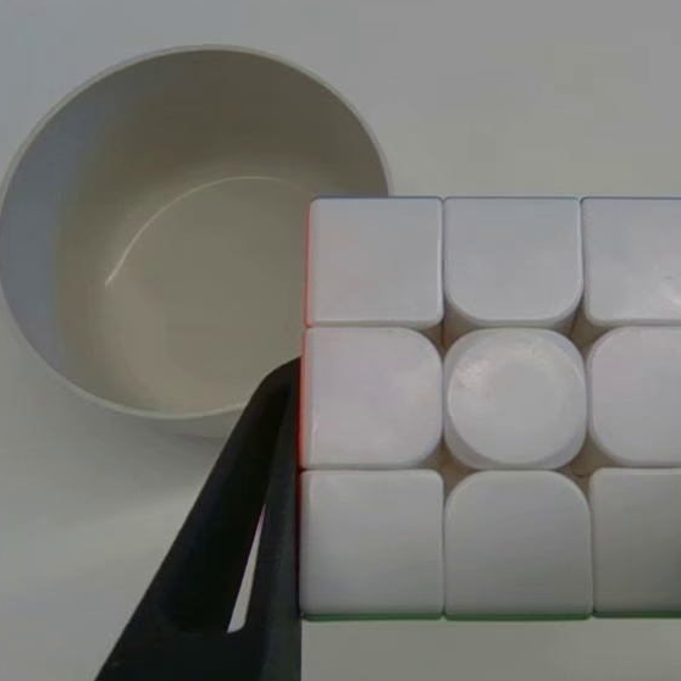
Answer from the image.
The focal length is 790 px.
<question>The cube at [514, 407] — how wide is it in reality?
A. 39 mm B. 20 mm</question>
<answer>B.</answer>
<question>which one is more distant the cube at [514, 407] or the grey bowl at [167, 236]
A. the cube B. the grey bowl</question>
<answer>B.</answer>
